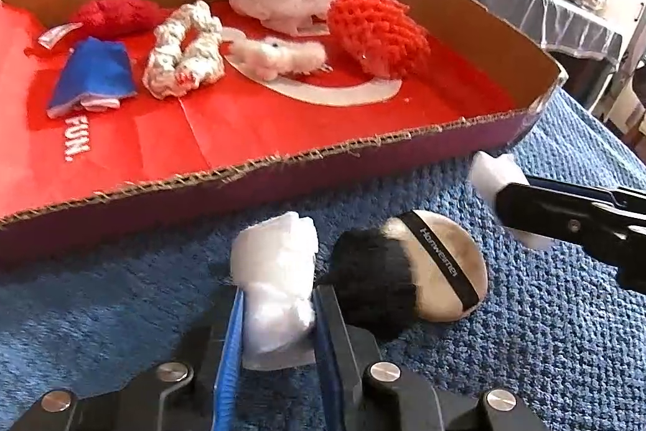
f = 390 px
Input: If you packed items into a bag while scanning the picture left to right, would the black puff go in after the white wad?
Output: yes
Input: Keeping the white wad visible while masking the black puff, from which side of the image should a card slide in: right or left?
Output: right
